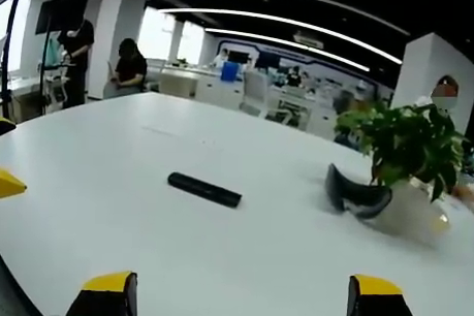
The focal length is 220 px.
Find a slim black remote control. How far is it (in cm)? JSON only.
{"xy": [204, 189], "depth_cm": 40.7}
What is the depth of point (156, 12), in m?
3.86
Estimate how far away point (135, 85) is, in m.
2.17
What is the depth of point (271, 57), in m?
4.93
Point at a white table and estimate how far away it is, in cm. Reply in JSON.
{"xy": [249, 247], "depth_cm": 31.0}
